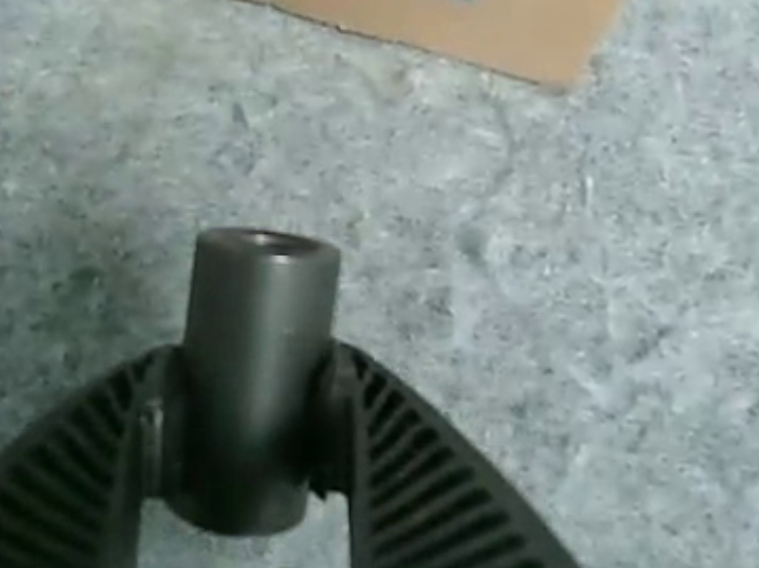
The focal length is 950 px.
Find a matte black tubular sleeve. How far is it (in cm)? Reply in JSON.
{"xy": [265, 288], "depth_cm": 11.9}
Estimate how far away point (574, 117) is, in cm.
25.5
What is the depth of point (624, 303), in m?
0.22
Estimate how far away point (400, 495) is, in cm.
9.9
